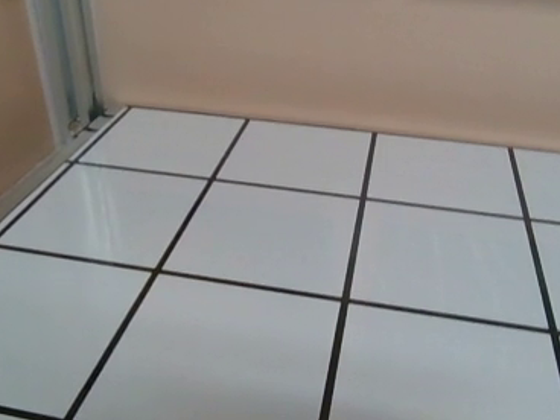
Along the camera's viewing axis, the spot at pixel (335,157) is 43.0 cm out.
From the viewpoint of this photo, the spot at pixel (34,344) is 26.8 cm away.
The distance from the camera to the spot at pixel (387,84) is 48.5 cm.
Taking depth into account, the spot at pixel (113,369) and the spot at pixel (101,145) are 22.2 cm apart.
